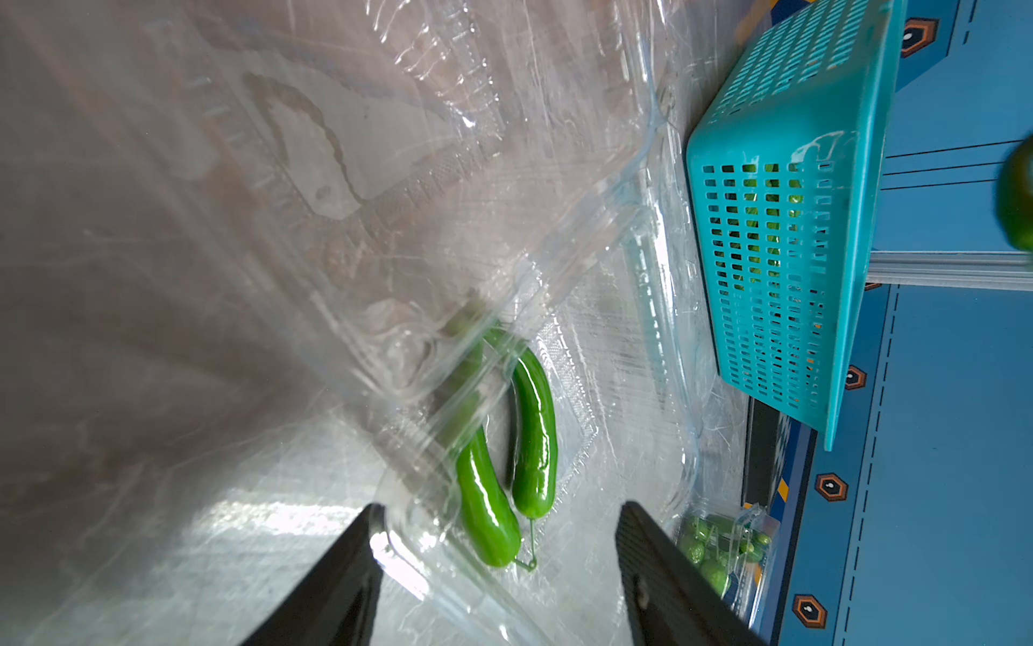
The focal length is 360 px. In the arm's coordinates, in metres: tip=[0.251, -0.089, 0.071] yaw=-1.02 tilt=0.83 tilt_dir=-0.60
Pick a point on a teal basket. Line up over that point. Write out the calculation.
Teal basket: at (783, 153)
Where the gripper would land: (397, 443)
Error right in the image ≈ 0.232 m
Error up in the image ≈ 0.122 m
Image right, in the arm's axes = (cos(yaw), sin(yaw)) = (cos(-1.02), sin(-1.02)) = (0.523, -0.852)
Image up, in the arm's axes = (-sin(yaw), cos(yaw)) = (0.852, 0.523)
Move = error right × image right + error up × image up = 0.232 × (0.523, -0.852) + 0.122 × (0.852, 0.523) = (0.225, -0.134) m
New position = tip + move = (0.251, -0.089) + (0.225, -0.134) = (0.476, -0.223) m
Length of the move = √(0.225² + (-0.134)²) = 0.262 m
Lined up before the move (within 0.02 m)? 0.262 ≥ 0.02, so no
